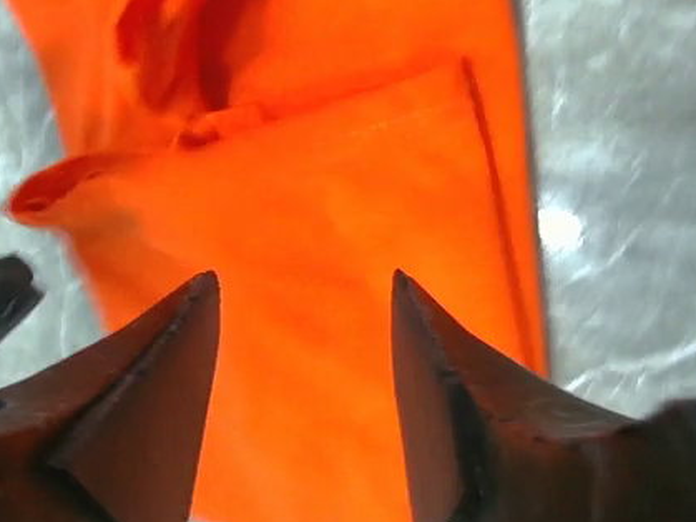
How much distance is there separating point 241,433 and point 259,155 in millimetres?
127

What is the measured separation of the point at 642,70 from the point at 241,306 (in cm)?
16.0

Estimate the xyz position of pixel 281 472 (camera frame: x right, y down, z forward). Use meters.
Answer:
(-0.028, 0.089, 0.283)

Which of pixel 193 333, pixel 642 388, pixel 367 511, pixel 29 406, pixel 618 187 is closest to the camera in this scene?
pixel 29 406

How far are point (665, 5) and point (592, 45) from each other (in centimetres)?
2.0

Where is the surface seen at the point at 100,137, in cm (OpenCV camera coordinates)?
(-10.4, -5.2, 26.6)

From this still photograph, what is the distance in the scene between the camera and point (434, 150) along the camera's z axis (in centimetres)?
19.6

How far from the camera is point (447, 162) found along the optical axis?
197 millimetres

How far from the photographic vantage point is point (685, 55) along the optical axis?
16.9cm

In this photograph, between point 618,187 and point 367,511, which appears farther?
point 367,511

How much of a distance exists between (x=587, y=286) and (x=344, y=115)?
0.305 feet

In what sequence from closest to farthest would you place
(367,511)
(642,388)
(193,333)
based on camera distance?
(193,333) → (642,388) → (367,511)

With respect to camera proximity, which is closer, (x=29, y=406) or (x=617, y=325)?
(x=29, y=406)

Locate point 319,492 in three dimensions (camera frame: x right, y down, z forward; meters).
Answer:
(-0.012, 0.096, 0.279)

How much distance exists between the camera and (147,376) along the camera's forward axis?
92 mm

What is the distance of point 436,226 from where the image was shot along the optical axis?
20.7cm

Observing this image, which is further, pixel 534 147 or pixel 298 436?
pixel 298 436

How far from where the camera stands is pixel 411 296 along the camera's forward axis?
126mm

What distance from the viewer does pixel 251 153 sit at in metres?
0.219

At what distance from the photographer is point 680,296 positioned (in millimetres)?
195

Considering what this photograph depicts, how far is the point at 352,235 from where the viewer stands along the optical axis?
221mm

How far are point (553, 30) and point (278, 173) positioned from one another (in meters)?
0.097
